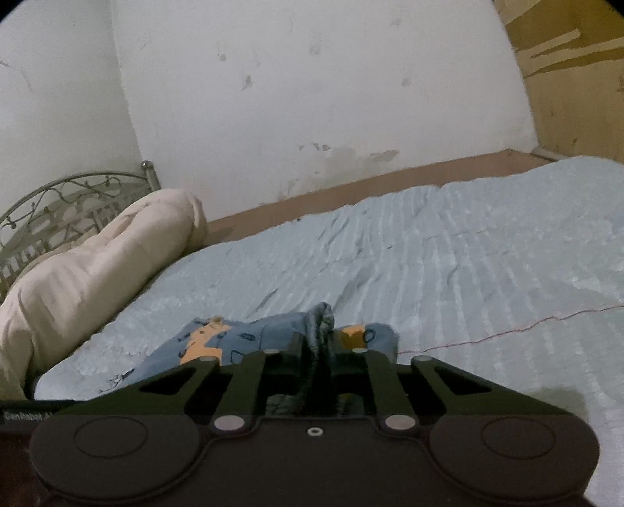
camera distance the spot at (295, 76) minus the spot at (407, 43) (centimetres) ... 23
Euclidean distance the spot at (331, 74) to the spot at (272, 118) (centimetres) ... 39
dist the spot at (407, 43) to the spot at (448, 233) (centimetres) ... 124
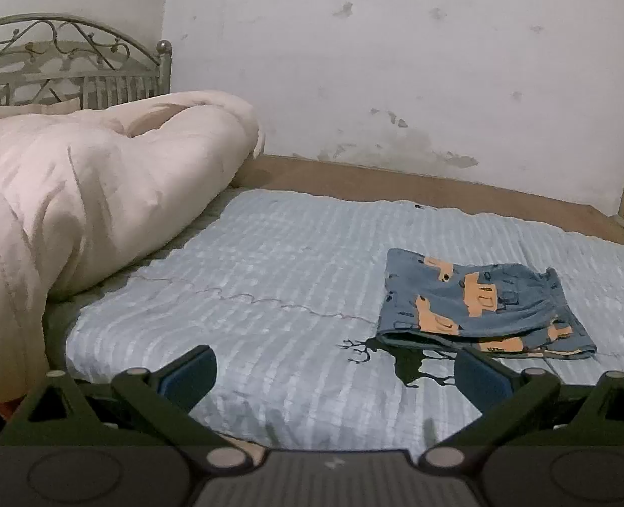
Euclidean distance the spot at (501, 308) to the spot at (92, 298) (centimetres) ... 45
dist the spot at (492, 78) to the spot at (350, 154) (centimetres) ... 72
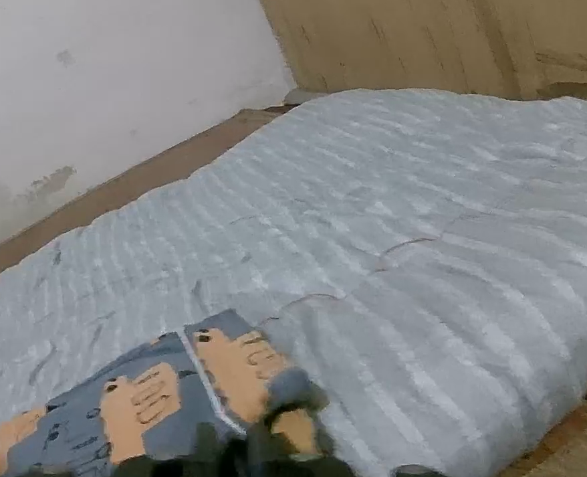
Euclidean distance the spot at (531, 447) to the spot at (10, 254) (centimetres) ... 125
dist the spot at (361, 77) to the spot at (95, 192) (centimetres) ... 80
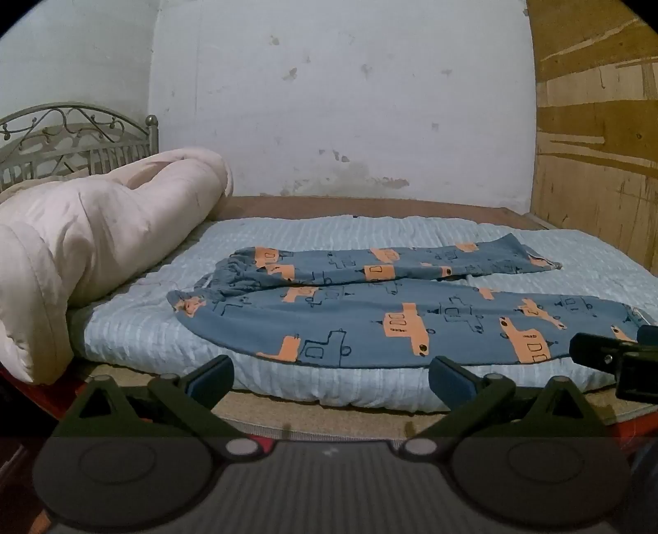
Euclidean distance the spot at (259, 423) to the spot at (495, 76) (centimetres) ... 185
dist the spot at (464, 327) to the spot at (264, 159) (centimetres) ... 157
